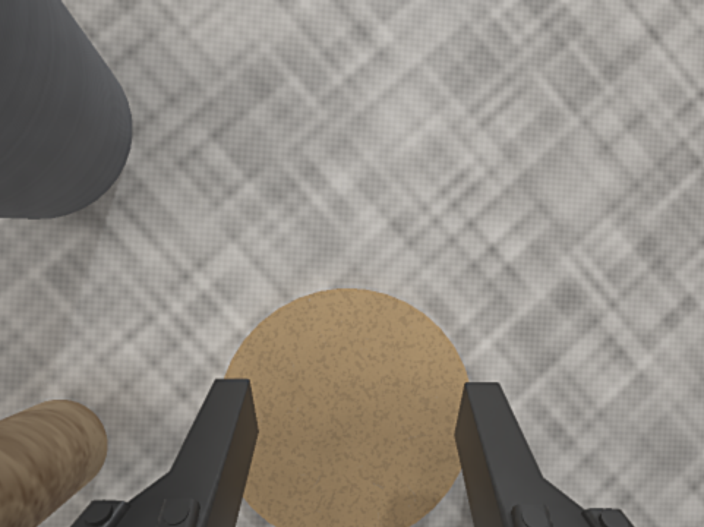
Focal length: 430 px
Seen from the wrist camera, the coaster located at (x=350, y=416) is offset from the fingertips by 0.2cm to the left.
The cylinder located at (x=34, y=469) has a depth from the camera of 10.6cm.
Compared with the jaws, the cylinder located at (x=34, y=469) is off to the left.
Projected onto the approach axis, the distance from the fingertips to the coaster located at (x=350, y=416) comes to 1.3cm.
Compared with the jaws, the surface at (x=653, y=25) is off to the right.
